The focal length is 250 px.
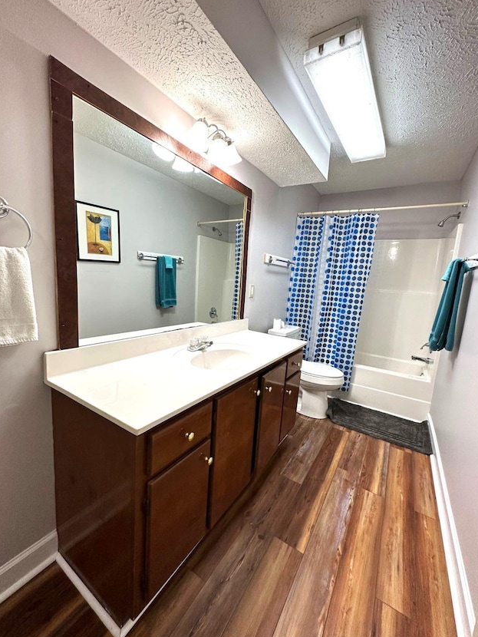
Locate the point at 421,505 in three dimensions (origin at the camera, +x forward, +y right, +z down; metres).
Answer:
(1.54, 1.12, 1.14)

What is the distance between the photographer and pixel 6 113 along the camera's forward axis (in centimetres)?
82

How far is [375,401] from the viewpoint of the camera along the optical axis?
2601mm

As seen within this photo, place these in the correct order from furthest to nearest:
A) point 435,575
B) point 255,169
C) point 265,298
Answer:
1. point 265,298
2. point 255,169
3. point 435,575

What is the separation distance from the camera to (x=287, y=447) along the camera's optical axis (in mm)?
1976

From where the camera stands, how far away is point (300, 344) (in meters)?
1.77

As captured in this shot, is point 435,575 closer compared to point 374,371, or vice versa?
point 435,575

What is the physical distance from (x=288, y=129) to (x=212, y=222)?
715 millimetres

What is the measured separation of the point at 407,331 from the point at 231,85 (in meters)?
3.01

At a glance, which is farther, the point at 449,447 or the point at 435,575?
the point at 449,447

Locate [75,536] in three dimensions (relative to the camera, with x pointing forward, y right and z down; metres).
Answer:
(1.04, -0.66, 0.88)

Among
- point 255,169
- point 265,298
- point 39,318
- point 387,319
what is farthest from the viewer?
point 387,319

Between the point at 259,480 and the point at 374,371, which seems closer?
the point at 259,480

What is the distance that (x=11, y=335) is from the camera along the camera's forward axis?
0.85 meters

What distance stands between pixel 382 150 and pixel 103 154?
6.37 feet

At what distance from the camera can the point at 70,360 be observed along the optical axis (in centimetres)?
107

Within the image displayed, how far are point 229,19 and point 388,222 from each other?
271 cm

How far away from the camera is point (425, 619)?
992 millimetres

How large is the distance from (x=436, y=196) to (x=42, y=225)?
3430mm

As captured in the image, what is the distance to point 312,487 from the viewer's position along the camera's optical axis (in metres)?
1.62

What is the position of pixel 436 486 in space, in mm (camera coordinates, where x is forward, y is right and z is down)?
(1643, 1291, 1096)

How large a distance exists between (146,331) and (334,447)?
5.64 ft

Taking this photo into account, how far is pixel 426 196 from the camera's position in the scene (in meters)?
2.68
